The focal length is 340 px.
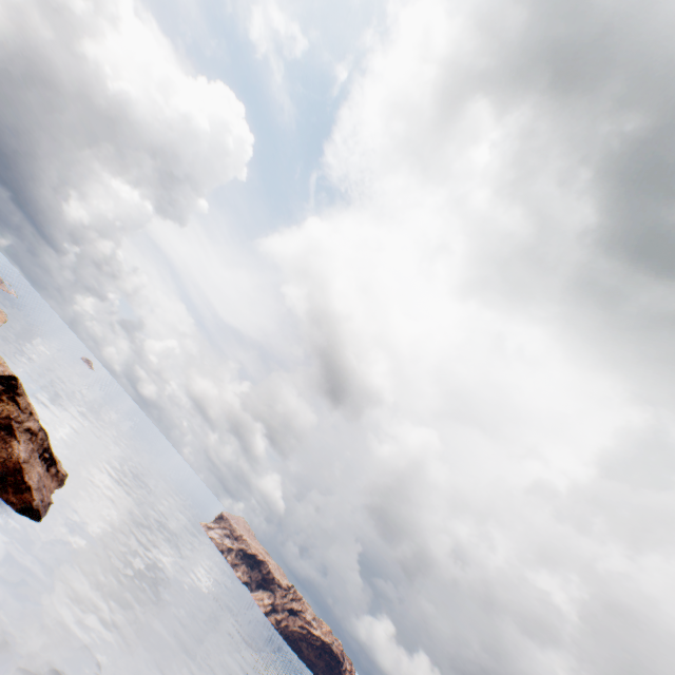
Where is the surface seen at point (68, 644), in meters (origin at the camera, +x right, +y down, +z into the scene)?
(-30.39, 34.67, 38.06)

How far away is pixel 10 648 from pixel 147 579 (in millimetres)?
42964

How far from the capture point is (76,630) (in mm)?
40875

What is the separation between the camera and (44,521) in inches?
2050

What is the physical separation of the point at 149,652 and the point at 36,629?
72.9 feet

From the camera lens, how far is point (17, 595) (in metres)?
36.9

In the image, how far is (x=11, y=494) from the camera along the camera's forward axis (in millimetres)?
47688

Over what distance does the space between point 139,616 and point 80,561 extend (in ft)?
45.3

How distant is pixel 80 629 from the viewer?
4162 cm

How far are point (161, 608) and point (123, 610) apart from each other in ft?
49.4

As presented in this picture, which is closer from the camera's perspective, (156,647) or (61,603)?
(61,603)

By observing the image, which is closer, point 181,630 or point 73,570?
point 73,570

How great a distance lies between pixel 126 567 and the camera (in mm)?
64312

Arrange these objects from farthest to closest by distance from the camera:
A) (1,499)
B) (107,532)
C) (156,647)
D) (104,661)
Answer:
(107,532), (156,647), (1,499), (104,661)

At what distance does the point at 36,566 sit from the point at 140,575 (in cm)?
3081

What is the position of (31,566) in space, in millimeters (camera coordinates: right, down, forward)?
(-38242, 28632, 42125)

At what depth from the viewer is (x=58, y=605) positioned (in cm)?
4122

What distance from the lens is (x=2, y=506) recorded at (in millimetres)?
45781

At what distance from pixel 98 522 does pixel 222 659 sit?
3933cm

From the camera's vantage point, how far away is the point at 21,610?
118 ft

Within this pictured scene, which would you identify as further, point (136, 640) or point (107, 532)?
point (107, 532)

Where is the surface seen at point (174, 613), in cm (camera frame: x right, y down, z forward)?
(-3292, 5572, 6819)

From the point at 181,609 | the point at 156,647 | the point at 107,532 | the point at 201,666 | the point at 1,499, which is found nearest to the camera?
the point at 1,499
